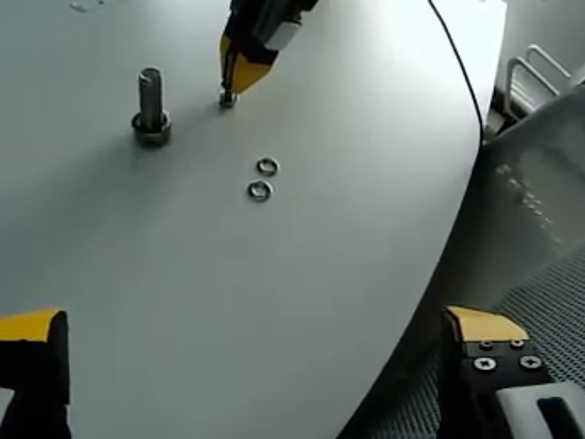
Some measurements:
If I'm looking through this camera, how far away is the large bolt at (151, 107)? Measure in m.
About 0.266 m.
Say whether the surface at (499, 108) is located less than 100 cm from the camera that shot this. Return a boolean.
false
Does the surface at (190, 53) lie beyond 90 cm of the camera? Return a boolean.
false
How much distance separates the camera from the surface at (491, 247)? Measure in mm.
323 mm, roughly.
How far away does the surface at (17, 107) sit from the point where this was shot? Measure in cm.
I'd estimate 28.0 cm.
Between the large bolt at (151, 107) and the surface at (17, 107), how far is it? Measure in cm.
About 17.2 cm.
